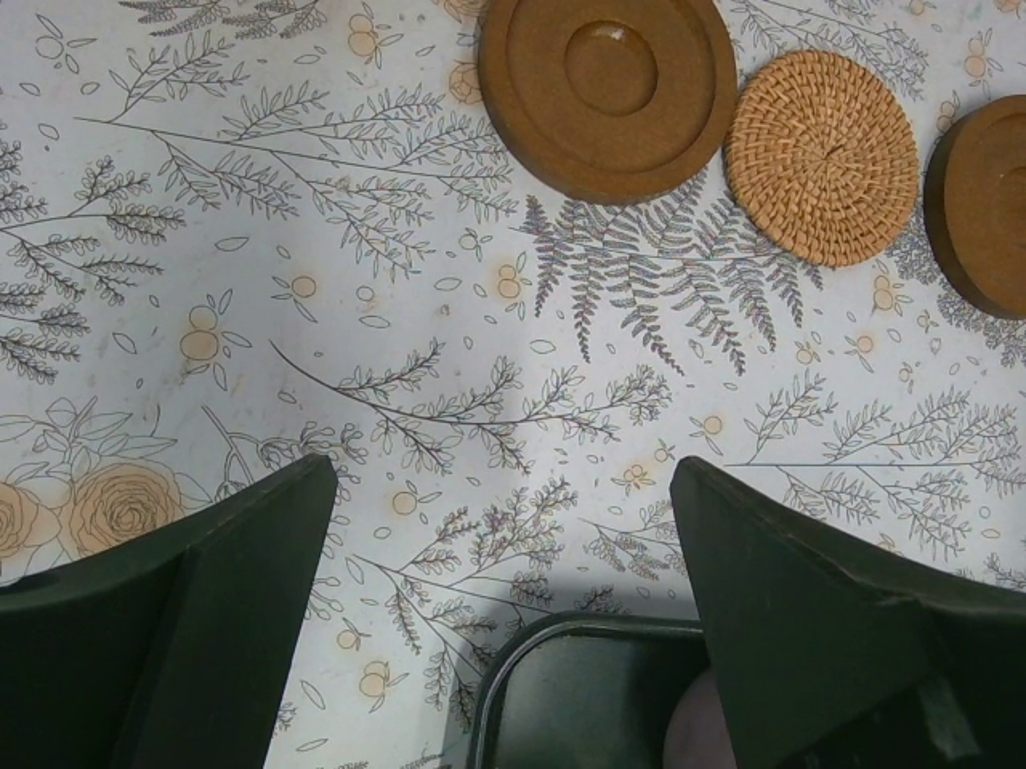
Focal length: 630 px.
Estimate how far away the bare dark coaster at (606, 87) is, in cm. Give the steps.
True size ~ 10.7 cm
Opposite edges: (484, 101), (735, 101)
Size in pixels = 735 - 484 = 251 px
Distance from the camera = focal length * true size / size in pixels = 630 * 10.7 / 251 = 26.9 cm
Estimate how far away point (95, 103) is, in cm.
21.5
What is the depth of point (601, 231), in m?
0.259
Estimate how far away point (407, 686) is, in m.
0.237
